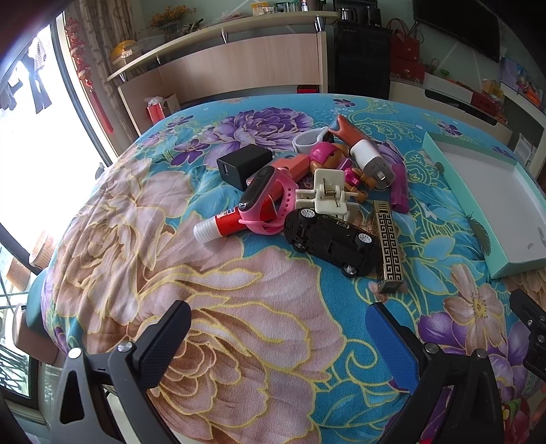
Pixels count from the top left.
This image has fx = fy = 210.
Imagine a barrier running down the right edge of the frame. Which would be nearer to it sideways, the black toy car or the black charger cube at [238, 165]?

the black toy car

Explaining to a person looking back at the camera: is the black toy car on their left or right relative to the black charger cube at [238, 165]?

left

